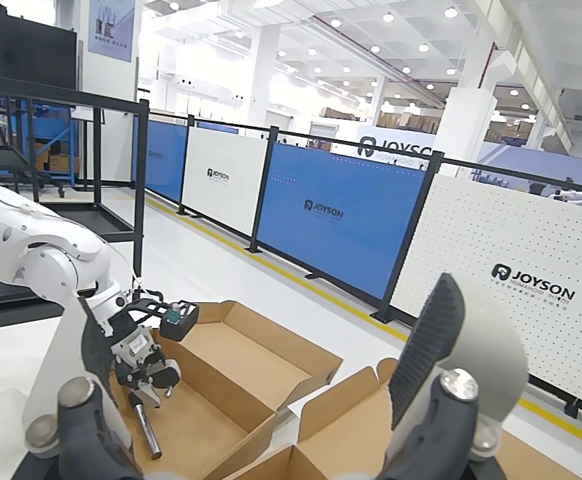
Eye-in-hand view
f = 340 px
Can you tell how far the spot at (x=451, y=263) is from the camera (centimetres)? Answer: 179.4 cm
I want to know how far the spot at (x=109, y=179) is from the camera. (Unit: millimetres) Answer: 3692 mm
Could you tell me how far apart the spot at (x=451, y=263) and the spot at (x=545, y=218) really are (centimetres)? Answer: 46.6 cm
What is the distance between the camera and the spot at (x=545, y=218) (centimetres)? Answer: 151.6 cm
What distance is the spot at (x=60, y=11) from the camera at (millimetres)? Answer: 2738 mm
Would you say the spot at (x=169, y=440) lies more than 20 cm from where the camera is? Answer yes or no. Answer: Yes
